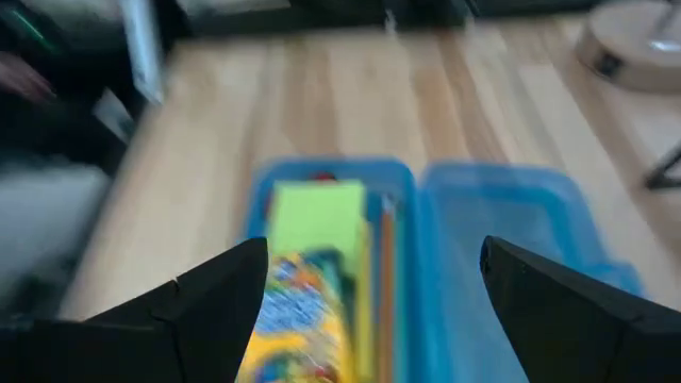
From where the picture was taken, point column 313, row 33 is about 48.9 centimeters away.
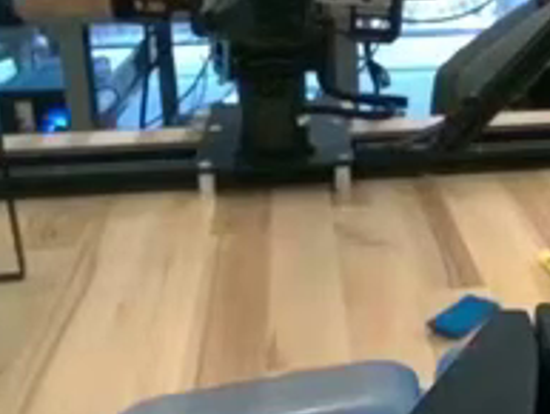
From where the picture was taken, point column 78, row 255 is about 65.7 centimeters away.
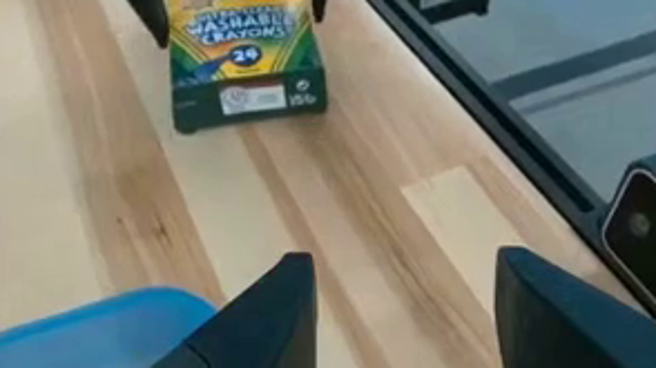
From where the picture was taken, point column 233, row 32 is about 35.1 centimeters away.
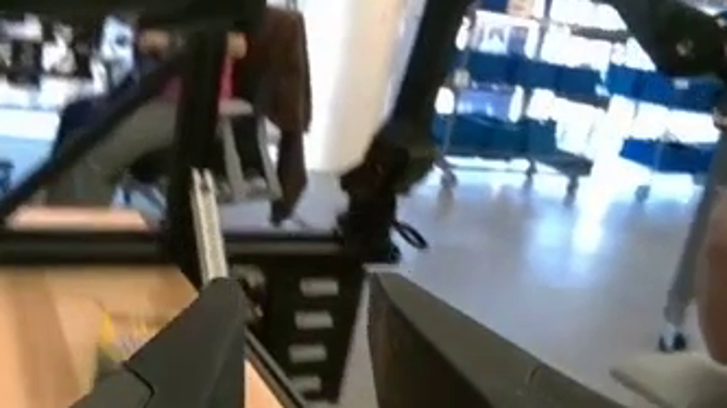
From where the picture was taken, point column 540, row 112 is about 552.9 centimeters away.
